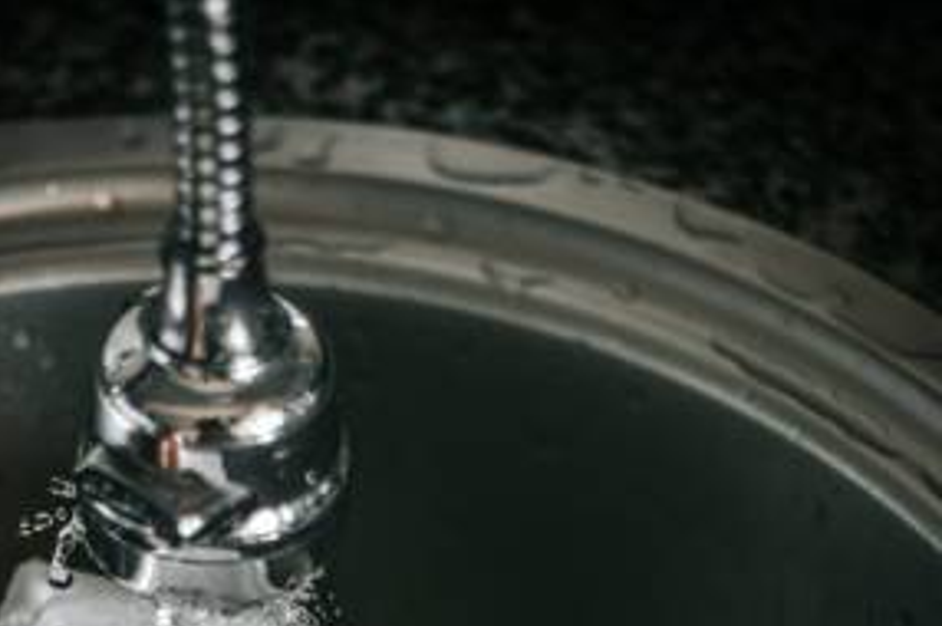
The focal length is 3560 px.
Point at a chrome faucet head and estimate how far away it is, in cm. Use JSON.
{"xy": [212, 446], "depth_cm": 66.0}
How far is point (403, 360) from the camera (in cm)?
81.1
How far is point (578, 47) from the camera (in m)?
0.852
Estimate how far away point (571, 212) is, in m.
0.805
